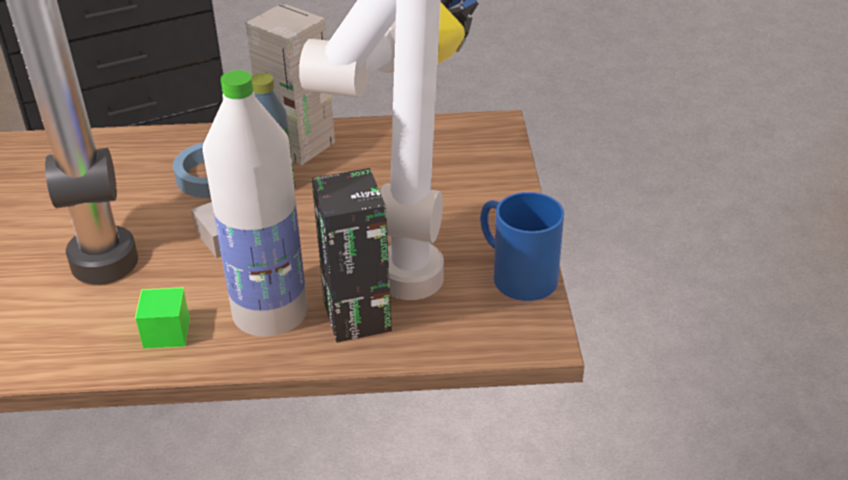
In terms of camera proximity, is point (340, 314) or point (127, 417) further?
point (127, 417)

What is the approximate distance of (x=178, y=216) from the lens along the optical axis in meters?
1.367

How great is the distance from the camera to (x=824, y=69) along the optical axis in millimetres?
3332

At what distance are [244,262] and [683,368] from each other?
1450 millimetres

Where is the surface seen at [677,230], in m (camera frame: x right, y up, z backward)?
(0.656, 0.025, -2.705)

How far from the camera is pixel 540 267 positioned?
119.9 centimetres

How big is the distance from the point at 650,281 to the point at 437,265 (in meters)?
1.430

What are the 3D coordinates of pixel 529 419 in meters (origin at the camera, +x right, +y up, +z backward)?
(0.223, -0.380, -2.215)

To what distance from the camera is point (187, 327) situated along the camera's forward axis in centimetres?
119.8

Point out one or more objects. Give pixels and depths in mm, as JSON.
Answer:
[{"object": "box", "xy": [353, 253], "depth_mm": 1106}, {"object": "block", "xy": [162, 318], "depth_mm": 1150}]

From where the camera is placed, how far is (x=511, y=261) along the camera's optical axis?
1200 millimetres

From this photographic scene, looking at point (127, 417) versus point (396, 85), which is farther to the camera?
point (127, 417)

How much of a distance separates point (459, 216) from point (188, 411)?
1119 millimetres

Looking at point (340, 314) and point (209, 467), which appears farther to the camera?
point (209, 467)

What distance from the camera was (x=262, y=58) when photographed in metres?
1.382

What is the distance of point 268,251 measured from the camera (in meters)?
1.115

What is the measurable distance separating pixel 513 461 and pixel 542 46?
1.748 meters

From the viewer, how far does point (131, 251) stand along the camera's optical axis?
4.159 feet
